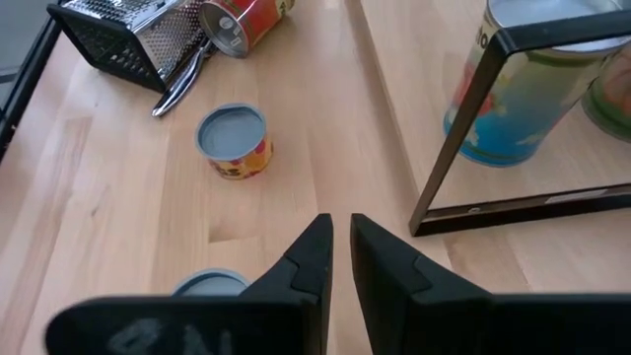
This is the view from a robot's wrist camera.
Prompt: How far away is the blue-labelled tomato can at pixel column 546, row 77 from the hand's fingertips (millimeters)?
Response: 128 millimeters

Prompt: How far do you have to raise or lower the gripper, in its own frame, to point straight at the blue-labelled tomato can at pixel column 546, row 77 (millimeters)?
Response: up: 47 millimeters

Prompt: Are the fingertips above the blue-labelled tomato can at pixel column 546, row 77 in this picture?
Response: no

